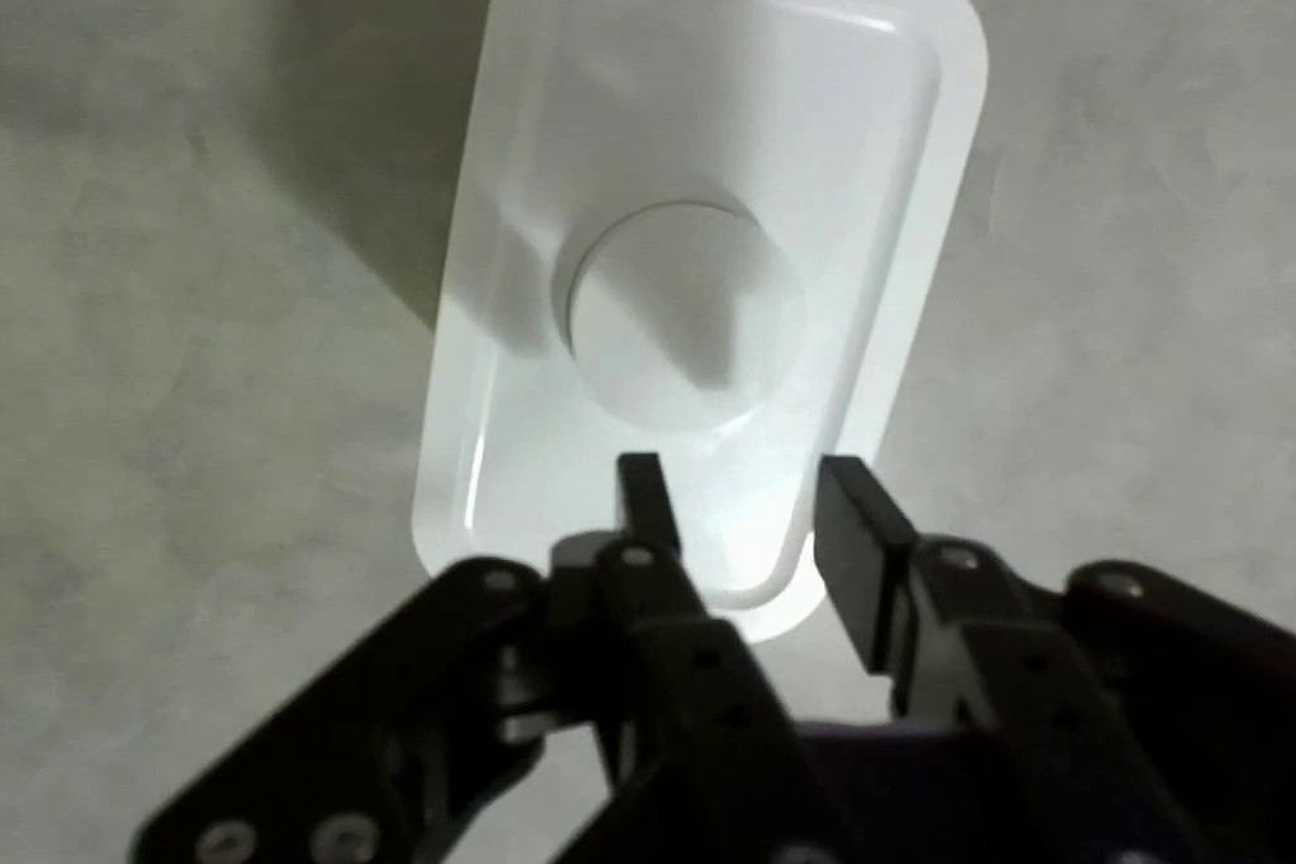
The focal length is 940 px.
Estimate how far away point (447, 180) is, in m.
0.353
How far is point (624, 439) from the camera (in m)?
0.216
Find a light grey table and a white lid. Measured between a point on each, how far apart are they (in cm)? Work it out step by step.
Light grey table: at (79, 394), depth ~ 37.3 cm
White lid: at (554, 469), depth ~ 21.8 cm
Difference across the image ~ 19.4 cm
Depth difference = 37.3 - 21.8 = 15.5 cm
Total distance = sqrt(difference across the image**2 + depth difference**2) = sqrt(19.4**2 + 15.5**2) = 24.8 cm
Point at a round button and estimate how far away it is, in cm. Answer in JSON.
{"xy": [685, 329], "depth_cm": 20.5}
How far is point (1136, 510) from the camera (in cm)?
41.3
